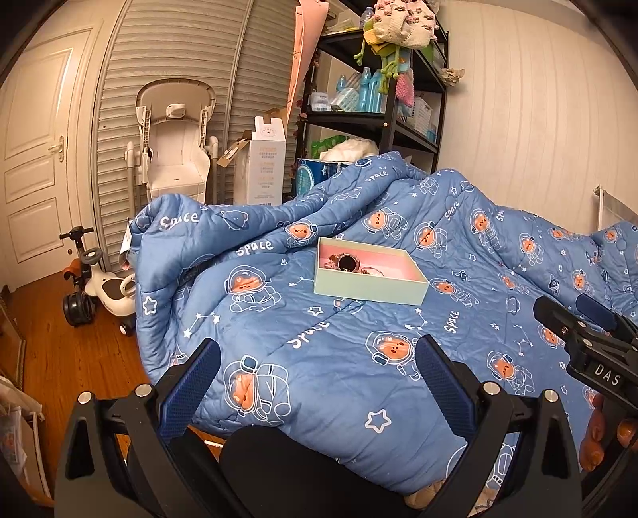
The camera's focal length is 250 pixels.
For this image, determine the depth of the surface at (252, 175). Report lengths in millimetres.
Its depth is about 690 millimetres.

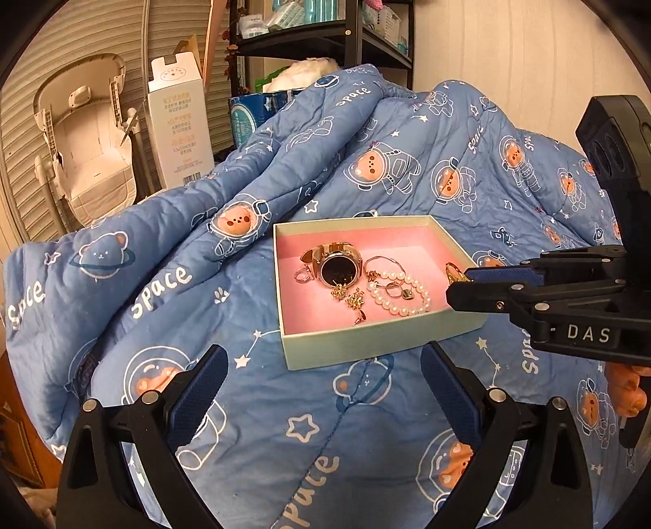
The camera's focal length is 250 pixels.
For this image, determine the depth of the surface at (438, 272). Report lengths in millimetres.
Its depth is about 288 millimetres.

